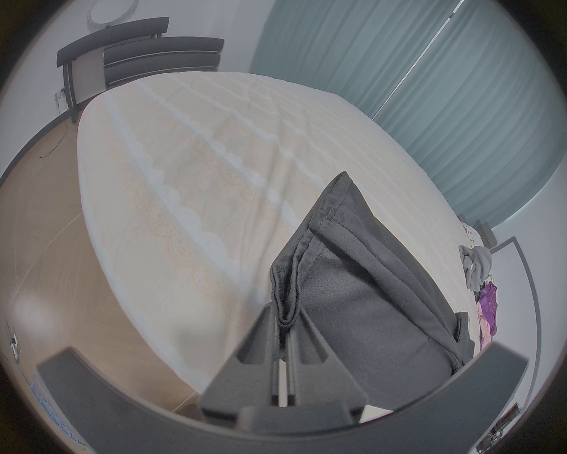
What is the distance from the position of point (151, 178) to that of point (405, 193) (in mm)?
482

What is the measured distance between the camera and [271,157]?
0.587 feet

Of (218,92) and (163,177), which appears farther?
(218,92)

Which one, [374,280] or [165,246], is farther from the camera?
[374,280]

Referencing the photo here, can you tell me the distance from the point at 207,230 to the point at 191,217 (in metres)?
0.02

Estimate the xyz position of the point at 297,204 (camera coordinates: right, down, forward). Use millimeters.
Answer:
(15, -24, 159)

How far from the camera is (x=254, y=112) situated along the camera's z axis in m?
0.23

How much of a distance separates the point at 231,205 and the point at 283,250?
59mm

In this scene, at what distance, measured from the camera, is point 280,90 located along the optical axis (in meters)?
0.38

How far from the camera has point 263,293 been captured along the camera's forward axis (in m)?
0.10

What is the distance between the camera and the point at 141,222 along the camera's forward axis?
0.09 metres

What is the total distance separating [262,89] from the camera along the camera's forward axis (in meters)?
0.33

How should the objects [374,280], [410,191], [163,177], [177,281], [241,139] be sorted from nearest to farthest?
1. [177,281]
2. [163,177]
3. [374,280]
4. [241,139]
5. [410,191]

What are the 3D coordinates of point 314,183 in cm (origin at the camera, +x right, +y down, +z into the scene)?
(4.0, -5.6, 18.8)

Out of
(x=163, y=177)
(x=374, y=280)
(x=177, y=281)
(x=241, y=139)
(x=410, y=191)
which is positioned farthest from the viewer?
(x=410, y=191)

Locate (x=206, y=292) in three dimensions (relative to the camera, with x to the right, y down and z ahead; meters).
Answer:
(-0.050, 0.043, 0.090)

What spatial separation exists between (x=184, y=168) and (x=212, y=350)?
5.98 inches

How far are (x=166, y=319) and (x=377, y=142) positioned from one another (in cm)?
69.4

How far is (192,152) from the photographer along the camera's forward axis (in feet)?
0.45

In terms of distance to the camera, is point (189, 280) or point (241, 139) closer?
point (189, 280)

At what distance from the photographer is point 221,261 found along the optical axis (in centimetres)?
10.3

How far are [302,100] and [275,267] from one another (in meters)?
0.51

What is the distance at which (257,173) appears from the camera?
15.8 cm
